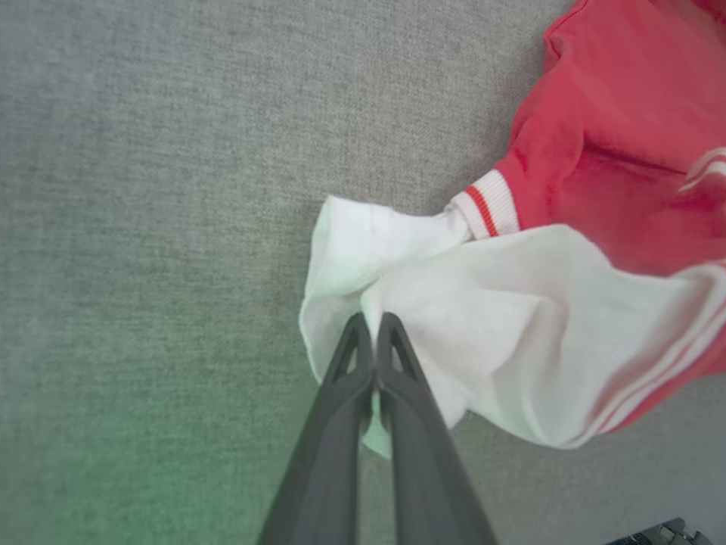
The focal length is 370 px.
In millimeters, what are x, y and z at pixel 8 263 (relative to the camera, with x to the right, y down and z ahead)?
(-97, -2, 102)

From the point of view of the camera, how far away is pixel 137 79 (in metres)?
0.11

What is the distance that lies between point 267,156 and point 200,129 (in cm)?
2.2

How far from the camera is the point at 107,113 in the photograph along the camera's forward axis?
111 mm

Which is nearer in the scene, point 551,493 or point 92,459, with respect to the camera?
point 92,459

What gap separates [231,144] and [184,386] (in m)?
0.08

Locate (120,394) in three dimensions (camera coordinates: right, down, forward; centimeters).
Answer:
(-6.9, 3.5, 10.7)

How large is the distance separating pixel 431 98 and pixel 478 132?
23mm

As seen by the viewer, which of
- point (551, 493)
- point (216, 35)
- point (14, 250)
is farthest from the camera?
point (551, 493)

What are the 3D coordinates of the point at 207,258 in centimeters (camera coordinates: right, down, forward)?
(-4.7, -0.4, 11.5)

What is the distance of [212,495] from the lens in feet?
0.37

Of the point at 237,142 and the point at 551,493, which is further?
the point at 551,493

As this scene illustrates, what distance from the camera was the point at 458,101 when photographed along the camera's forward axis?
146 millimetres

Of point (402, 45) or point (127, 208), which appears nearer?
point (127, 208)

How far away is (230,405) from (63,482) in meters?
0.05

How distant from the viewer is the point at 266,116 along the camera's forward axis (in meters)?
0.12

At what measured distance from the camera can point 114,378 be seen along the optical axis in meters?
0.11

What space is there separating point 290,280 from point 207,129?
0.06 m

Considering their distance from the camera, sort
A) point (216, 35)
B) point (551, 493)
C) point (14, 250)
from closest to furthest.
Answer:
point (14, 250) < point (216, 35) < point (551, 493)

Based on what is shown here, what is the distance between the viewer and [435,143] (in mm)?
140

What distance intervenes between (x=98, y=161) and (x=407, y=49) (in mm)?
115

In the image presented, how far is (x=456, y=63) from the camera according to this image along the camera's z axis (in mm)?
149

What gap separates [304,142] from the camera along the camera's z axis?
126mm
